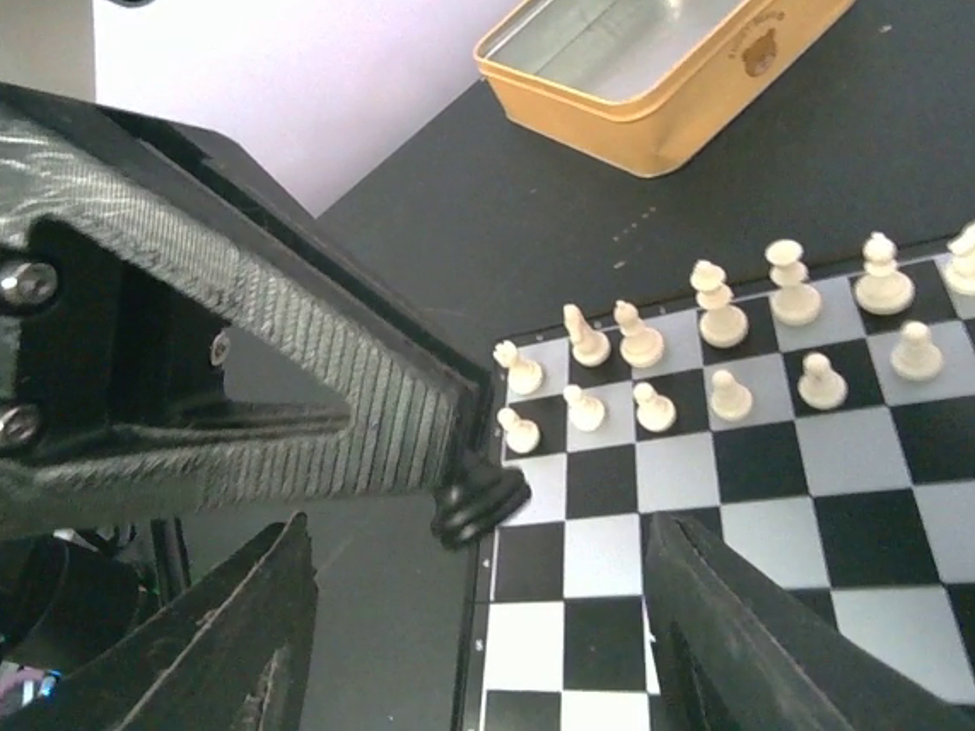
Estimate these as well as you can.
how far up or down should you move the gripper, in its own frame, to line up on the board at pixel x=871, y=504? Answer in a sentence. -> You'd move 3.3 inches down.
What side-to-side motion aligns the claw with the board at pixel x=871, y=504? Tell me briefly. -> From here, 5.4 inches to the right.
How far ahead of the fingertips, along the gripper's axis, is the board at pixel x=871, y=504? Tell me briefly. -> Still 4.2 inches.
